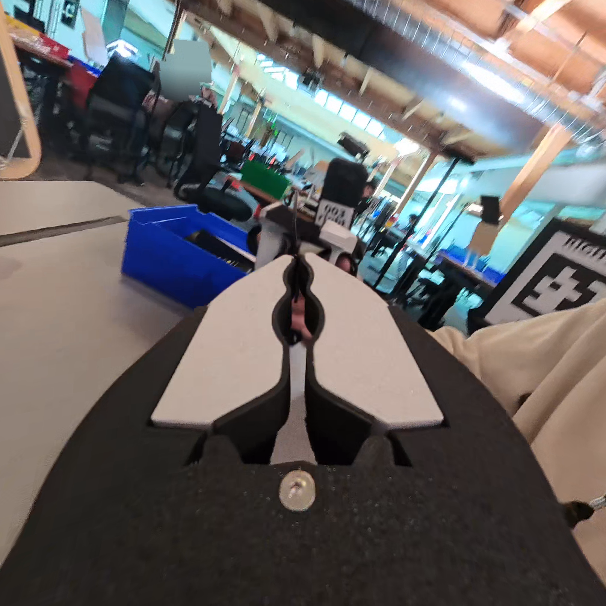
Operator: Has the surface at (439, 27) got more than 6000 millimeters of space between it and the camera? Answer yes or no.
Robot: No.
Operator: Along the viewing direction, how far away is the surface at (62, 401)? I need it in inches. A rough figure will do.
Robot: Approximately 11 inches.
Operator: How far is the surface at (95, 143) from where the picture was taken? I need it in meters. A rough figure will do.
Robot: Roughly 2.99 meters.
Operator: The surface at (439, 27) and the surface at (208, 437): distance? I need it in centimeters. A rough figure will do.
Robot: Best guess: 431 centimeters.
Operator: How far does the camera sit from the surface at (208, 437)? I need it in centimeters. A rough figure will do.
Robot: Roughly 6 centimeters.
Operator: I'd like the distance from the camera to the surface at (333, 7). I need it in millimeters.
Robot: Maybe 3268 millimeters.
